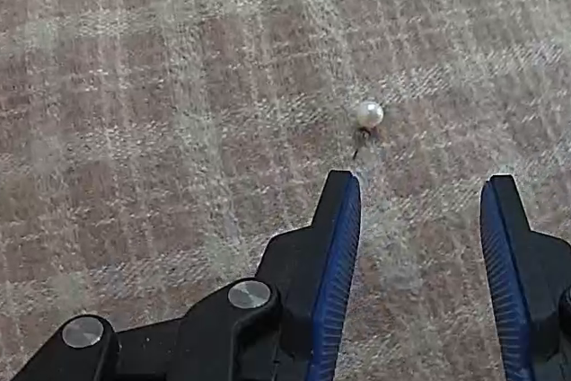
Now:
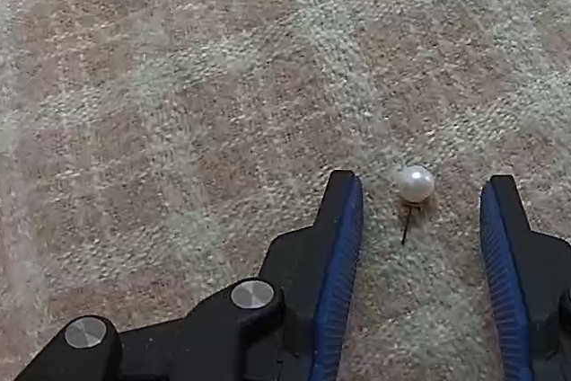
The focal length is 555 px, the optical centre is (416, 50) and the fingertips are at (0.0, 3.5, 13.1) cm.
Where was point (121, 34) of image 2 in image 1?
out of view
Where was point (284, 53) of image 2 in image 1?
[281, 7]
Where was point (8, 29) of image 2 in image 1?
out of view
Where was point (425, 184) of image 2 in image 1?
[376, 116]
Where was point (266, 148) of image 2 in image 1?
[259, 74]
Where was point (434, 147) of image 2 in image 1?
[384, 92]
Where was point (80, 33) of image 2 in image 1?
out of view
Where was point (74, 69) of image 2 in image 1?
out of view
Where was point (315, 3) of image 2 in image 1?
out of view
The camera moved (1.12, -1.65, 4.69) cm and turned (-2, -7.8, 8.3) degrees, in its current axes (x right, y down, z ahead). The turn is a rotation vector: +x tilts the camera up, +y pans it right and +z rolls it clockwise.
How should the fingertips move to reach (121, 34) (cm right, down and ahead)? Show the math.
Match in image 1: out of view, so can't triangulate
Depth: about 13.1 cm
Right of the camera: about -7.8 cm
Down from the camera: about -0.4 cm
Offset = (right, down, depth) - fingertips = (-7.8, -0.4, 13.1) - (0.0, 3.5, 13.1) = (-7.8, -3.9, 0.0) cm
Between the fingers? no
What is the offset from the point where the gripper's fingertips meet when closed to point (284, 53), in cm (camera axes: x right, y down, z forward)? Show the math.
Match in image 1: (281, 7)
Lens distortion: small
Without the rotation = (281, 7) rotated by (2, 7.8, -8.3) degrees = (352, 3)
Disparity in x = 352 - 284 = 68 px
Pixels from centre = 352 - 416 = -64 px
Depth = (focal length * move right - pixels from centre * move ahead) / disparity = (555 * 1.12 - (-64) * 4.69) / 68 = (621.6 - (-300.16)) / 68 = 921.76 / 68 = 13.6 cm
Right of the camera = (x - centre x) * depth / focal length = (284 - 416) * 13.6 / 555 = -3.2 cm
Down from the camera = (y - centre y) * depth / focal length = (53 - 50) * 13.6 / 555 = 0.1 cm
Offset = (right, down, depth) - fingertips = (-3.2, 0.1, 13.6) - (0.0, 3.5, 13.1) = (-3.2, -3.4, 0.5) cm
Between the fingers? no
